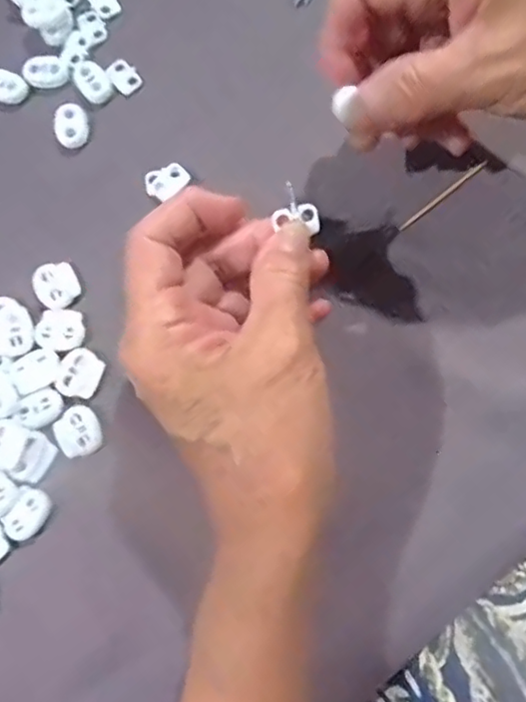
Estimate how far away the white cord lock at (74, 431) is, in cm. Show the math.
Opposite edges: (69, 407), (90, 454)
True span ≈ 2.3 cm
Span in the image = sqrt((90 - 69)^2 + (454 - 407)^2) = 51 px
Focal length ≈ 610 px
Distance from the camera = focal length * true span / span in the image = 610 * 2.3 / 51 = 27.5 cm
